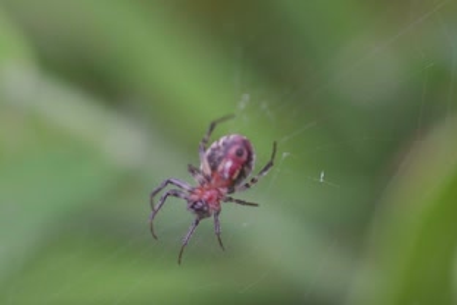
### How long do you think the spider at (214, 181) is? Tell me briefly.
About 14 millimeters.

